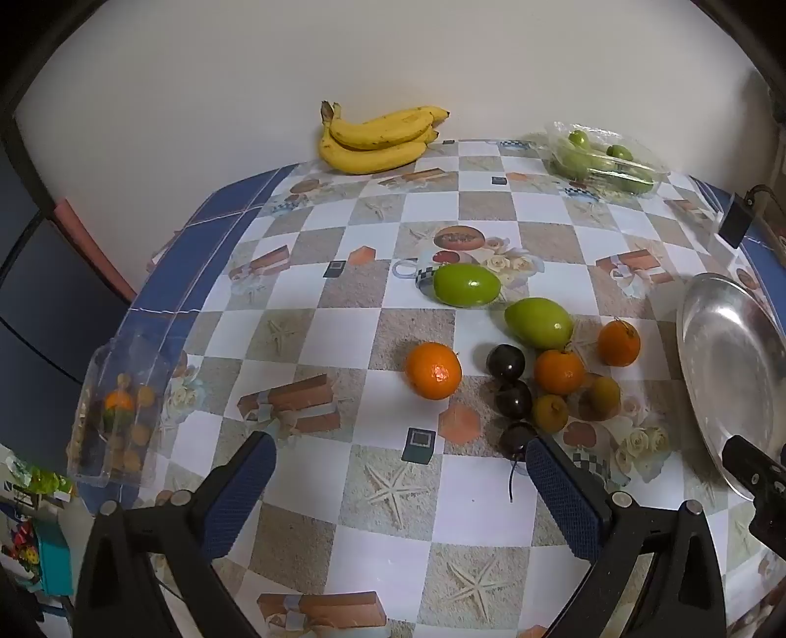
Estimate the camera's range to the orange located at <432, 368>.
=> roughly 7.7 inches
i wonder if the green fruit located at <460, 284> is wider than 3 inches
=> no
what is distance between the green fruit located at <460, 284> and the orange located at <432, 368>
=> roughly 3.1 inches
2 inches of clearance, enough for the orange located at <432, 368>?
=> yes
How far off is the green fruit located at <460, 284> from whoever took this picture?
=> roughly 9.2 inches
